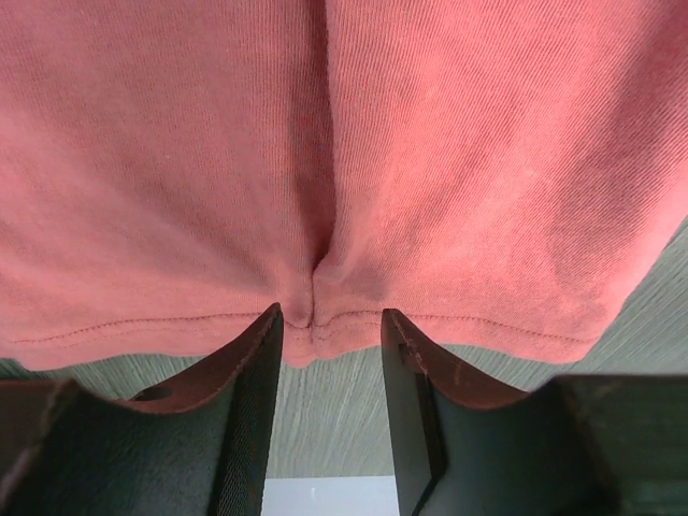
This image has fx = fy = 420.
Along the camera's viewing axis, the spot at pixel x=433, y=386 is 3.0 inches out.
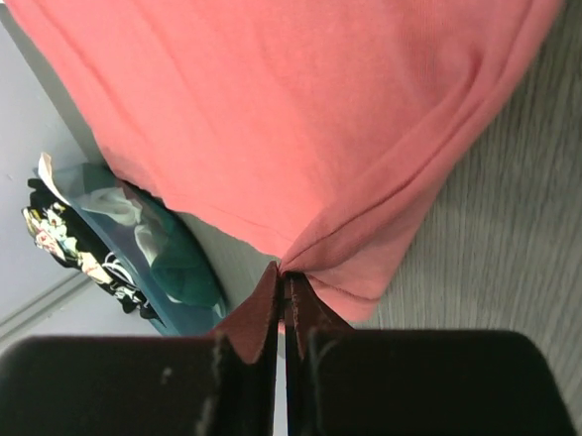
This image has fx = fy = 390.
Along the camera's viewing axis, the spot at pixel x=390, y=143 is 5.8 inches out.
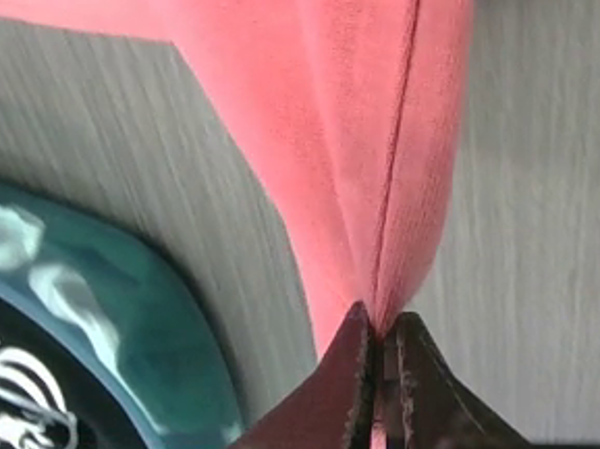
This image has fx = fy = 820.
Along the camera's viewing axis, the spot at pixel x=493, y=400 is 13.5 inches out.
